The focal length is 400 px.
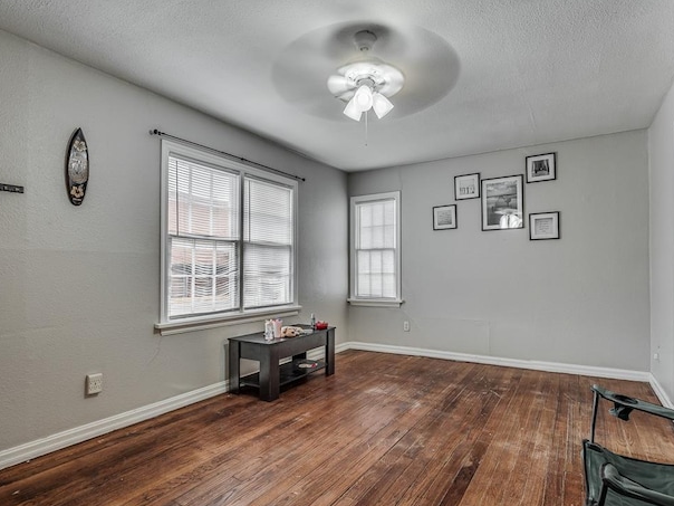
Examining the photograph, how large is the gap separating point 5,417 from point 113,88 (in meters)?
2.30

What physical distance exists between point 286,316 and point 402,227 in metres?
2.07

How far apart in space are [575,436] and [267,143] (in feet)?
12.7

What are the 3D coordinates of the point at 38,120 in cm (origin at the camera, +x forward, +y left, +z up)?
(258, 192, 86)

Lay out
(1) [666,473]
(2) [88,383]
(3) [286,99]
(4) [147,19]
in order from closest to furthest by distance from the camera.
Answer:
(1) [666,473] → (4) [147,19] → (2) [88,383] → (3) [286,99]

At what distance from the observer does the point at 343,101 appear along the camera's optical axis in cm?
338

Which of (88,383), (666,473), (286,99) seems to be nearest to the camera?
(666,473)

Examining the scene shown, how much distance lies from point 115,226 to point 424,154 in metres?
3.61

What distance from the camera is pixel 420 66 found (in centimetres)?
286

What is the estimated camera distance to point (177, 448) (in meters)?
2.64

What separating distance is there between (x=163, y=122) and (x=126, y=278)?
133 cm

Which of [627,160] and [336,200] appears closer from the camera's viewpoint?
[627,160]

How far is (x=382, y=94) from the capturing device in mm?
3056

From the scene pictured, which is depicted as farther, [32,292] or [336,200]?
[336,200]

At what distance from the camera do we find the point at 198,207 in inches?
144

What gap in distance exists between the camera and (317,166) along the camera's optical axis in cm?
534

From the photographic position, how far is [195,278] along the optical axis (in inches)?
143

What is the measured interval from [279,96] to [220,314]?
2.05 metres

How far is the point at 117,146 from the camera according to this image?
3.03 metres

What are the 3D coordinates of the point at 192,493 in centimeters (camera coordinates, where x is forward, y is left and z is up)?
(212, 76, -125)

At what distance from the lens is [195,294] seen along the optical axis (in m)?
3.63

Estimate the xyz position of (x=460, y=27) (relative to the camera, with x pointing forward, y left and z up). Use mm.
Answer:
(2396, -744, 1361)
